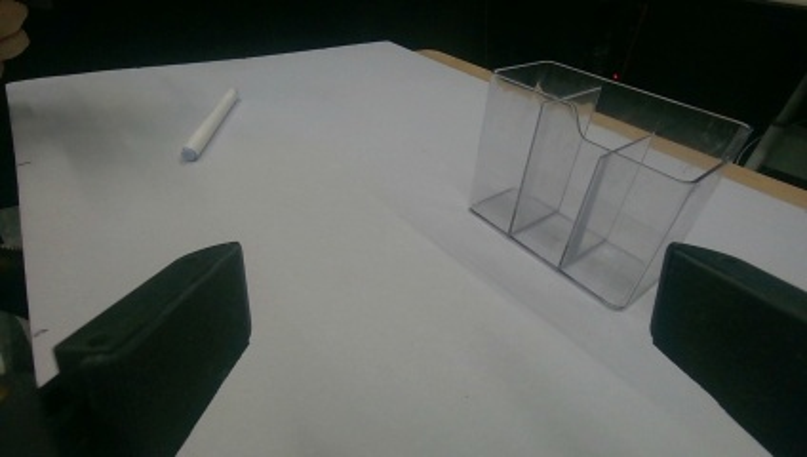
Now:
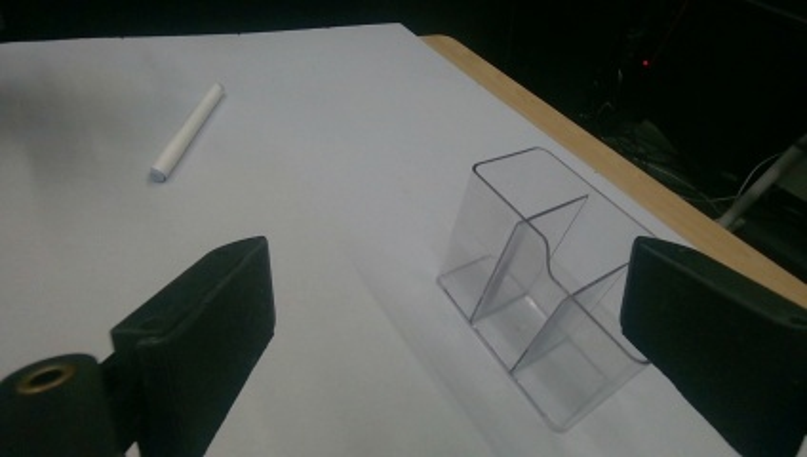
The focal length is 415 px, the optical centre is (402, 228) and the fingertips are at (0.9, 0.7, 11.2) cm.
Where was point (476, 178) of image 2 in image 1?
[496, 80]
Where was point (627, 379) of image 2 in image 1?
[676, 212]
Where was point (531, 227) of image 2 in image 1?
[558, 102]
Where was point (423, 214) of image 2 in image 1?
[443, 167]
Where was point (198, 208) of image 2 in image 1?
[231, 177]
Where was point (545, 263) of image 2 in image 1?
[577, 132]
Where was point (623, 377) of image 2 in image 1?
[674, 211]
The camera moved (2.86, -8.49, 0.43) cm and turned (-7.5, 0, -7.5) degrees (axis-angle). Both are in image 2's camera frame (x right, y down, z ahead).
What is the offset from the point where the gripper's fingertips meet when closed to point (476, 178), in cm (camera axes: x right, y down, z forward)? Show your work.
Same point in image 1: (496, 80)
Lens distortion: small
Without the rotation = (496, 80) rotated by (7.5, 0, 7.5) degrees = (525, 30)
Parallax in y = 30 - 178 = -148 px
Pixels from centre = 30 - 228 = -198 px
Depth = (focal length × move down - pixels from centre × move ahead) / parallax = (415 × (-8.49) - (-198) × 0.43) / (-148) = (-3523.35 - (-85.14)) / (-148) = -3438.21 / (-148) = 23.2 cm
Right of the camera = (x - centre x) × depth / focal length = (476 - 402) × 23.2 / 415 = 4.1 cm
Down from the camera = (y - centre y) × depth / focal length = (178 - 228) × 23.2 / 415 = -2.8 cm
Offset = (right, down, depth) - fingertips = (4.1, -2.8, 23.2) - (0.9, 0.7, 11.2) = (3.2, -3.5, 12.0) cm
Is that point where the fingertips would close? no
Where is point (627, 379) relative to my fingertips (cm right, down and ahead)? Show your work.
Same point in image 1: (676, 212)
Lens distortion: small
Without the rotation = (676, 212) rotated by (7.5, 0, 7.5) degrees = (682, 194)
Parallax in y = 194 - 379 = -185 px
Pixels from centre = 194 - 228 = -34 px
Depth = (focal length × move down - pixels from centre × move ahead) / parallax = (415 × (-8.49) - (-34) × 0.43) / (-185) = (-3523.35 - (-14.62)) / (-185) = -3508.73 / (-185) = 19.0 cm
Right of the camera = (x - centre x) × depth / focal length = (627 - 402) × 19.0 / 415 = 10.3 cm
Down from the camera = (y - centre y) × depth / focal length = (379 - 228) × 19.0 / 415 = 6.9 cm
Offset = (right, down, depth) - fingertips = (10.3, 6.9, 19.0) - (0.9, 0.7, 11.2) = (9.4, 6.2, 7.8) cm
Is that point where the fingertips would close? no
